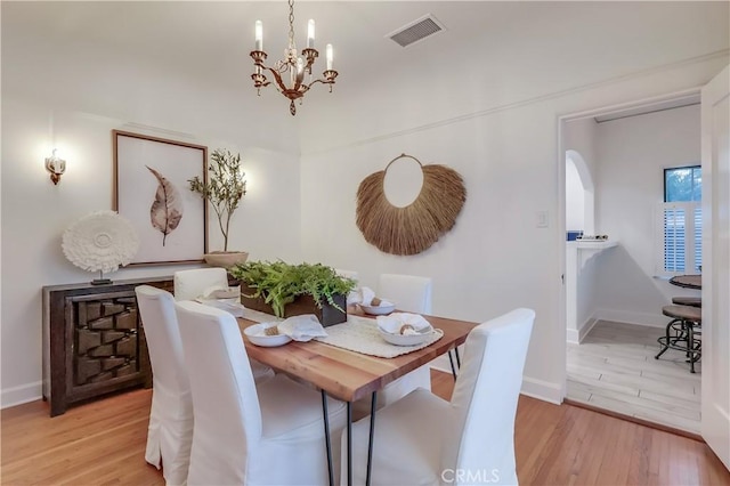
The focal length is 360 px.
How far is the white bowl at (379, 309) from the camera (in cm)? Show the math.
Edges: (361, 310), (395, 306)
Physical size ≈ 19.5 cm
Size in the image = √((395 - 361)² + (310 - 306)²) = 34 px
Distance = focal length · physical size / size in the image = 360 · 19.5 / 34 = 206.5 cm
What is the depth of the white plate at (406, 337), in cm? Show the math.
Edges: (377, 329), (435, 332)
Physical size ≈ 23.6 cm
Size in the image = √((435 - 377)² + (332 - 329)²) = 58 px
Distance = focal length · physical size / size in the image = 360 · 23.6 / 58 = 146.5 cm
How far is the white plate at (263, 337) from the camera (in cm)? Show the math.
Edges: (246, 340), (290, 337)
Physical size ≈ 18.6 cm
Size in the image = √((290 - 246)² + (340 - 337)²) = 44 px
Distance = focal length · physical size / size in the image = 360 · 18.6 / 44 = 152.2 cm
